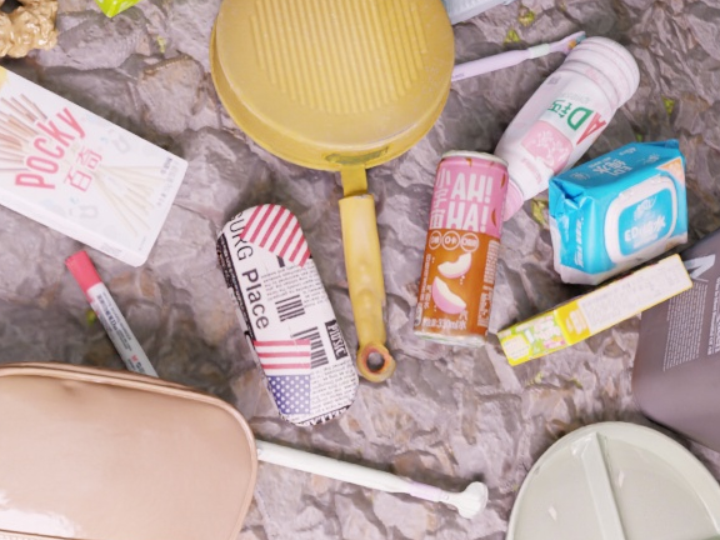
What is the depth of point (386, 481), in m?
0.824
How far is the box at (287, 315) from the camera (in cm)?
82.3
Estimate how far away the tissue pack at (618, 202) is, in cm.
96.6
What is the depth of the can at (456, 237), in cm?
89.4
